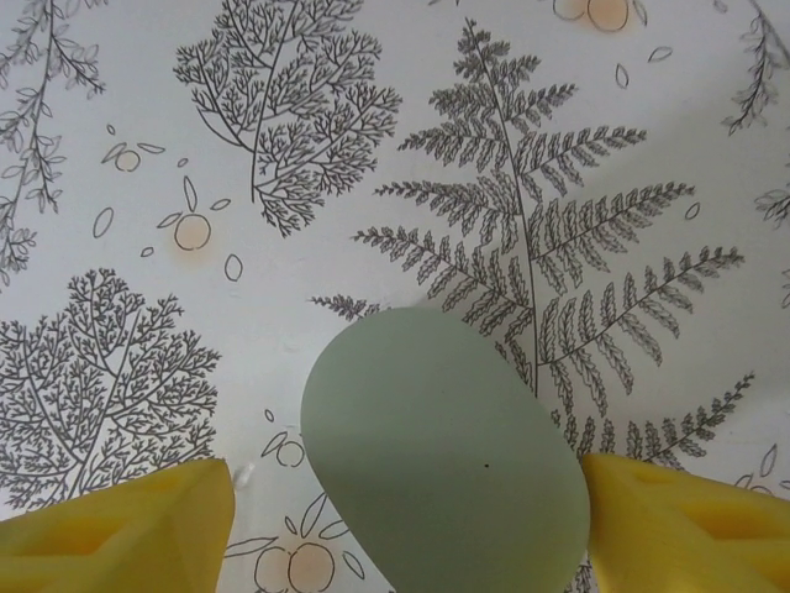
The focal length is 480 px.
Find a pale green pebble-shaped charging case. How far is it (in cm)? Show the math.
Pixel: (444, 463)
Endpoints: (352, 530), (538, 402)
Apparent size = √((538 - 352)² + (530 - 402)²) = 226 px
True size ≈ 4.0 cm
Distance = focal length × true size / apparent size = 480 × 4.0 / 226 = 8.5 cm
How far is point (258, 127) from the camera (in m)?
0.12
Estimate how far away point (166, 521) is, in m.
0.07
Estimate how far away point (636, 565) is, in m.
0.07
